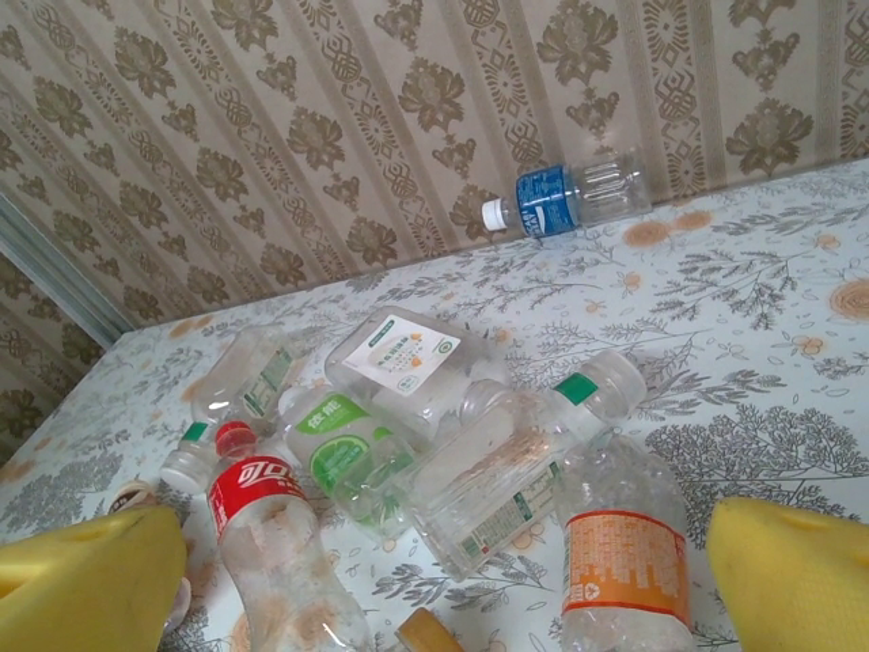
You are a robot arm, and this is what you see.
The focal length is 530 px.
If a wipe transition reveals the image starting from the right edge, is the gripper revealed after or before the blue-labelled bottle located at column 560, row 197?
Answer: after
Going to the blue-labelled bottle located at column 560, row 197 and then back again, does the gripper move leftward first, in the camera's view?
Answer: no
